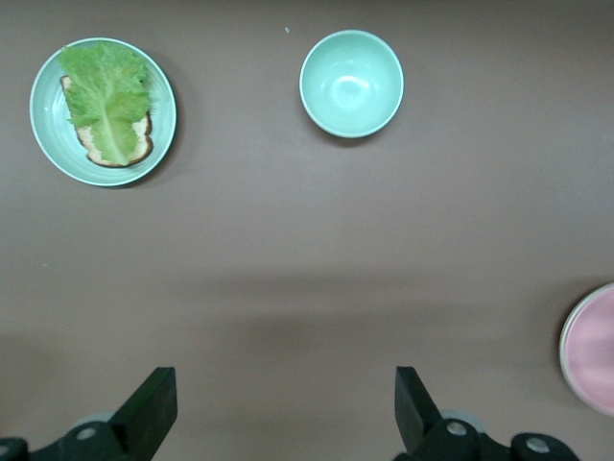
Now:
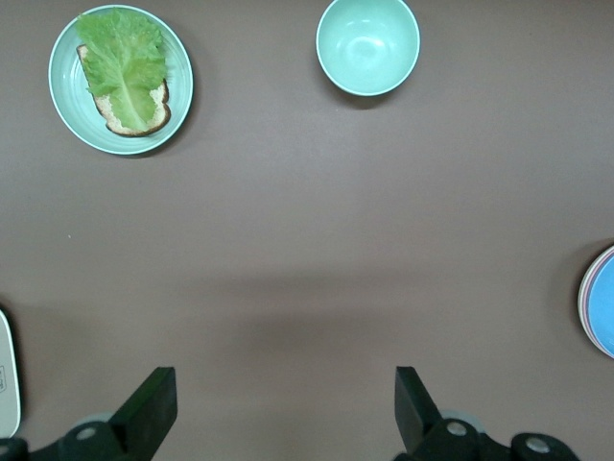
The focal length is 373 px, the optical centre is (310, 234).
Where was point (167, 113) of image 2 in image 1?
[149, 145]
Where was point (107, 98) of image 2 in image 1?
[89, 129]
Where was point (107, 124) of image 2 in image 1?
[88, 154]
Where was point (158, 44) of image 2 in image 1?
[142, 78]
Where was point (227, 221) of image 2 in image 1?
[207, 255]
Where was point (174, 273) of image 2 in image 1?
[151, 306]
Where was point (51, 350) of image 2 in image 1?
[20, 382]
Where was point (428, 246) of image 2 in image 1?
[409, 285]
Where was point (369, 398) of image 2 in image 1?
[347, 437]
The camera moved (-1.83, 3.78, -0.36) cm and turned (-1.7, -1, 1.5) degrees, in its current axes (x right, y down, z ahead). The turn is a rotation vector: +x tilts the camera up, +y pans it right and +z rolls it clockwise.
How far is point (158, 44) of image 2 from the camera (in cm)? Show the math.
Match in image 1: (142, 78)
Lens distortion: small
With the camera's turn undone = (142, 78) rotated by (1.7, 1, -1.5) degrees = (144, 71)
Shift in y = 71 - 44 = 27 px
Pixels from centre = 71 - 234 = -163 px
Depth = (focal length * move down - pixels from centre * move ahead) / shift = (373 * 3.78 - (-163) * (-0.36)) / 27 = (1409.94 - 58.68) / 27 = 1351.26 / 27 = 50.0 cm
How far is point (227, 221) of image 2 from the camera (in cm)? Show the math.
Match in image 1: (207, 255)
Lens distortion: small
With the camera's turn undone = (207, 255) rotated by (1.7, 1, -1.5) degrees = (215, 246)
Shift in y = 246 - 221 = 25 px
Pixels from centre = 246 - 234 = 12 px
Depth = (focal length * move down - pixels from centre * move ahead) / shift = (373 * 3.78 - 12 * (-0.36)) / 25 = (1409.94 - (-4.32)) / 25 = 1414.26 / 25 = 56.6 cm
